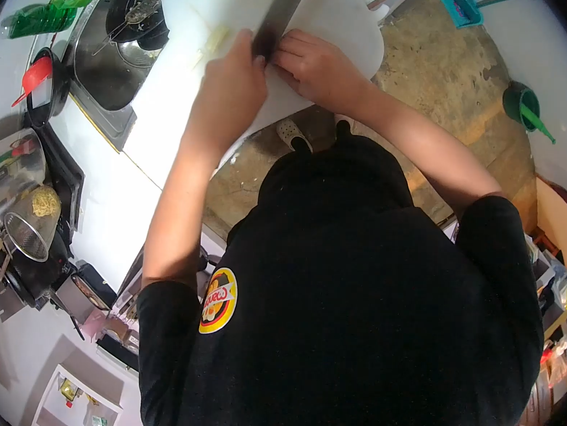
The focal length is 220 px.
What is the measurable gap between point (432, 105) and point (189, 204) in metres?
1.297

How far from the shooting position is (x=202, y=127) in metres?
0.184

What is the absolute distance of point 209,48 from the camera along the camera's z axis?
0.225 m

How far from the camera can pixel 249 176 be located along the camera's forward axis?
1.301 metres

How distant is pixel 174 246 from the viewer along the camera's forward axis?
228mm

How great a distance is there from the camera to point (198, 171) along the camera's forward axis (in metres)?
0.199

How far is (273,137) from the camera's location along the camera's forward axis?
1.170 metres

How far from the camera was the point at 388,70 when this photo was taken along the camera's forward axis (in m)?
0.879

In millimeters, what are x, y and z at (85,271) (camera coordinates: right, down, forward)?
(-706, 208, 542)

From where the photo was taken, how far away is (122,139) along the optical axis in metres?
0.320

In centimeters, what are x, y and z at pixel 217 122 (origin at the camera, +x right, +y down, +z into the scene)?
(-5.8, -8.1, 18.3)

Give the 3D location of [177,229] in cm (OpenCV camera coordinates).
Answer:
(-11.5, 1.8, 22.3)

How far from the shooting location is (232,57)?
16.6 cm
